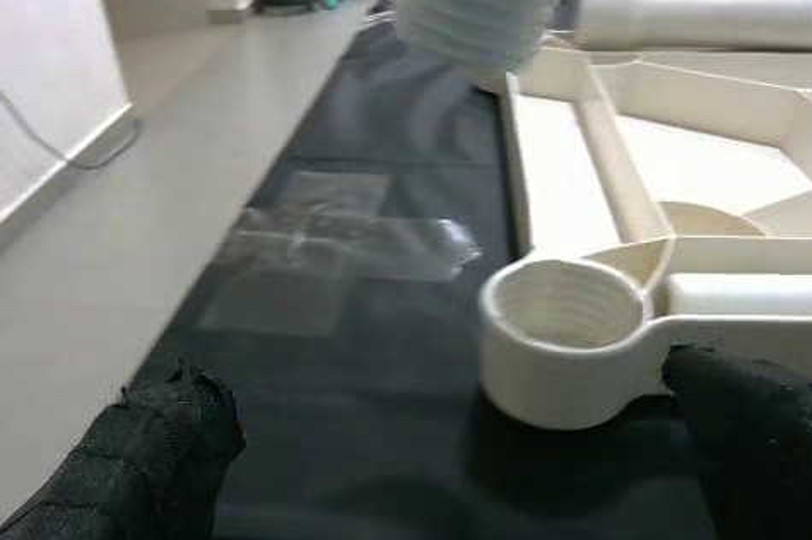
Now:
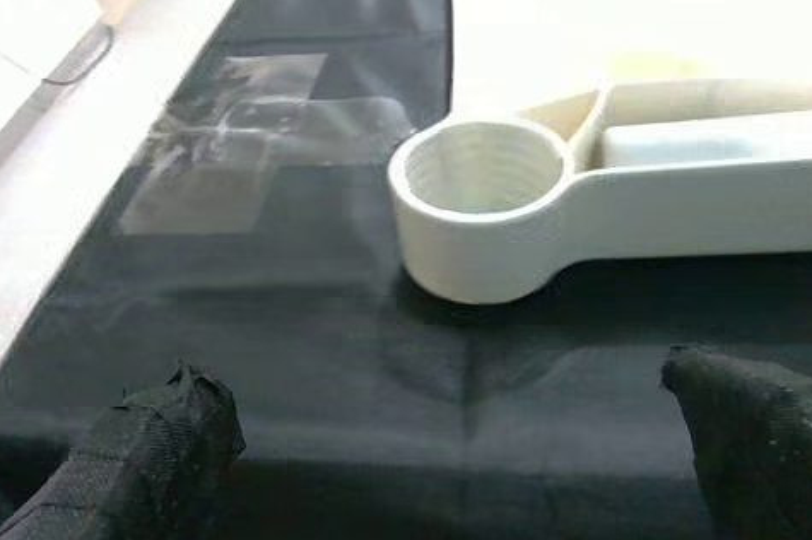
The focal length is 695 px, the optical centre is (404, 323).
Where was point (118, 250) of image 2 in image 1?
[203, 343]
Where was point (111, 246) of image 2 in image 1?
[196, 339]
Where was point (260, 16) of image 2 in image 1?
[327, 136]
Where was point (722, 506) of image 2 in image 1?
on the gripper
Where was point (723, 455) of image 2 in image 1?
on the gripper
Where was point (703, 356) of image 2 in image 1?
on the gripper
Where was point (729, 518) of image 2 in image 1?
on the gripper
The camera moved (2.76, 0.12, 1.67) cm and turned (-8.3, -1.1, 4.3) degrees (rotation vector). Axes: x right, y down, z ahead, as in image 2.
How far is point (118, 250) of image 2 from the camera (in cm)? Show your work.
In image 1: (203, 343)
Lens distortion: small
Without the rotation = (203, 343) rotated by (8.3, 1.1, -4.3) degrees = (215, 257)
Disparity in x = 215 - 118 = 97 px
Pixels from centre = 215 - 404 = -189 px
Depth = (focal length · move right - pixels from centre · move ahead) / disparity = (695 · 2.76 - (-189) · 1.67) / 97 = (1918.2 - (-315.63)) / 97 = 2233.83 / 97 = 23.0 cm
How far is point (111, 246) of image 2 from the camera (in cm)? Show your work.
In image 1: (196, 339)
Lens distortion: small
Without the rotation = (196, 339) rotated by (8.3, 1.1, -4.3) degrees = (207, 253)
Disparity in x = 207 - 111 = 96 px
Pixels from centre = 207 - 404 = -197 px
Depth = (focal length · move right - pixels from centre · move ahead) / disparity = (695 · 2.76 - (-197) · 1.67) / 96 = (1918.2 - (-328.99)) / 96 = 2247.19 / 96 = 23.4 cm
